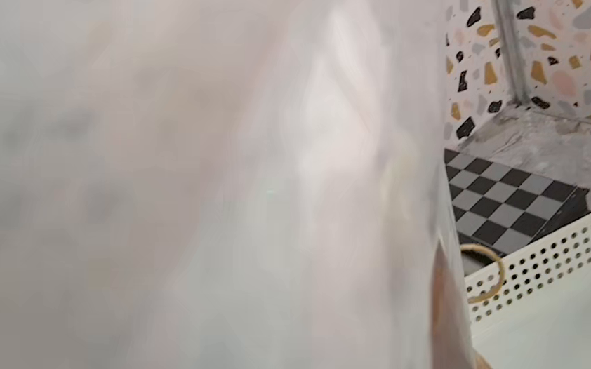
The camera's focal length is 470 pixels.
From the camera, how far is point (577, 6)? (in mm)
roughly 764 millimetres

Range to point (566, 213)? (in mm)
roughly 616 millimetres

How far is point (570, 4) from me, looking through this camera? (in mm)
roughly 775 millimetres

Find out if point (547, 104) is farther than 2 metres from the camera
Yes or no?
no

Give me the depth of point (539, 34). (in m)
roughly 0.864 metres

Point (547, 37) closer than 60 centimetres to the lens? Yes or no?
no

